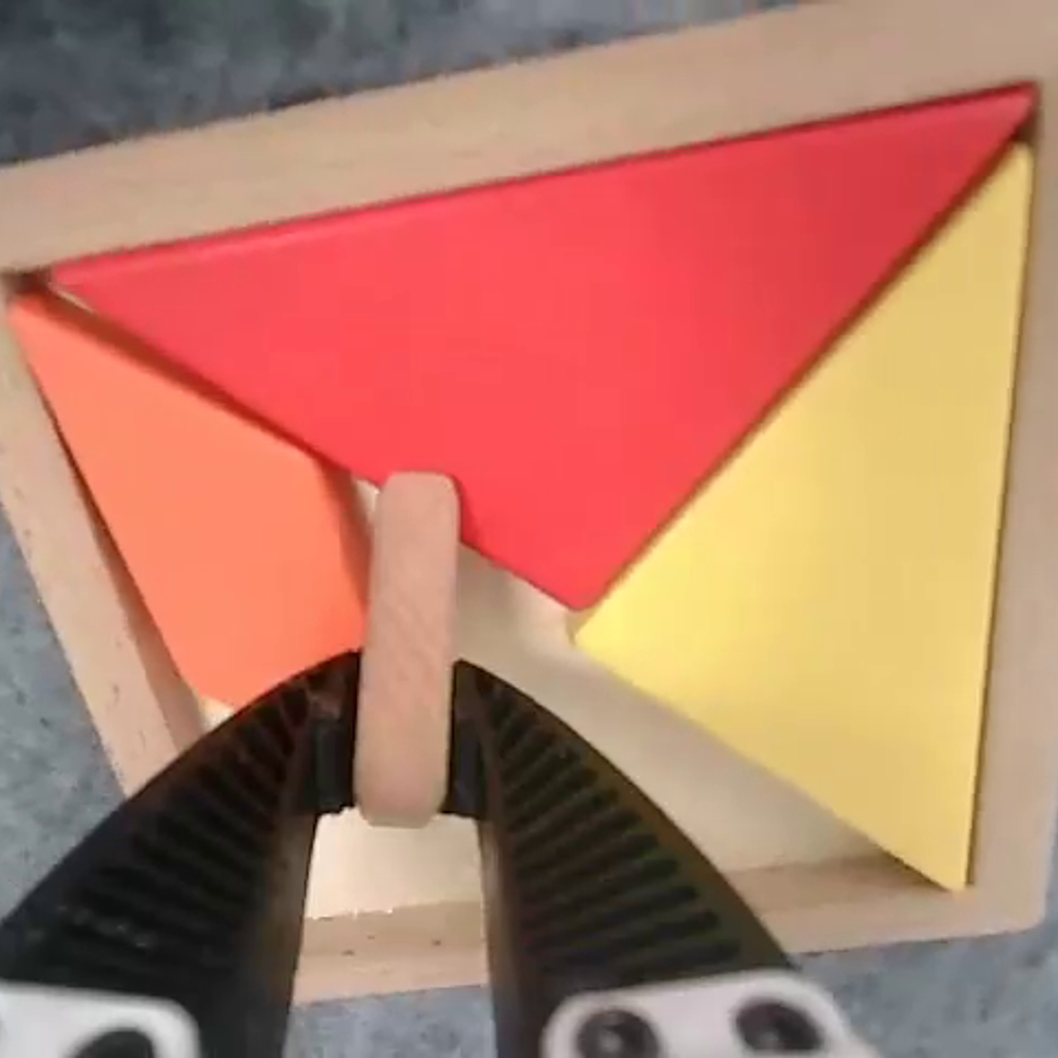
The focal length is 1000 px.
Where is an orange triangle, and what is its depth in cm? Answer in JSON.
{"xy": [192, 532], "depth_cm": 11.7}
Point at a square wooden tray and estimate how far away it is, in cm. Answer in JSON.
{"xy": [490, 115], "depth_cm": 9.7}
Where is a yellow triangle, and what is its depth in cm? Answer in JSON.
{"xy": [865, 598], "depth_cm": 12.1}
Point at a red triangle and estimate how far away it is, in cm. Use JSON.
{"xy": [556, 355], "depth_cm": 10.8}
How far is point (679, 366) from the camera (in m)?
0.109
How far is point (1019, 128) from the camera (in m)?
0.099
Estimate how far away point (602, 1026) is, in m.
0.075
